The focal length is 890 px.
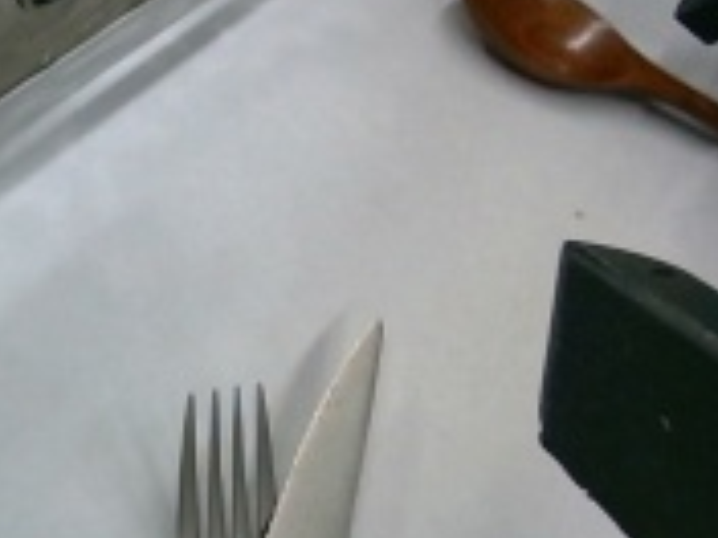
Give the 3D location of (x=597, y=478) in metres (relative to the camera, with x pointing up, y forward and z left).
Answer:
(-0.022, 0.100, -0.024)

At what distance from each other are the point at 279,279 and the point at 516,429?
7.1 centimetres

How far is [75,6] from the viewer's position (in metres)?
0.222

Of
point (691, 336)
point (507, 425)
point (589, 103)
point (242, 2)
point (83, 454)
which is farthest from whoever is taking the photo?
point (589, 103)

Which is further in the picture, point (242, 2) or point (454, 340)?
point (242, 2)

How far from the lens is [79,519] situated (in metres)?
0.186

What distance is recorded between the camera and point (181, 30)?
0.260m

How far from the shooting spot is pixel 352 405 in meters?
0.216

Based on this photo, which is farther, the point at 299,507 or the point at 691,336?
the point at 299,507

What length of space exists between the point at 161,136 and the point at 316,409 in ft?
0.281

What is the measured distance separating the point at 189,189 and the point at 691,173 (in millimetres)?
169

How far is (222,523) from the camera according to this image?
0.197 m

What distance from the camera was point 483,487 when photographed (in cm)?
22.9

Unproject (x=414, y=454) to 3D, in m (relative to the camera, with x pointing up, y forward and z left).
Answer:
(-0.045, 0.225, -0.012)

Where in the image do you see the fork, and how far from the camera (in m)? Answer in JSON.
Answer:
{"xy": [222, 531], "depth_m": 0.196}

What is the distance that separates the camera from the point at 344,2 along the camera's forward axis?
292mm

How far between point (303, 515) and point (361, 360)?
4.0 centimetres

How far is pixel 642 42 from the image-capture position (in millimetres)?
335
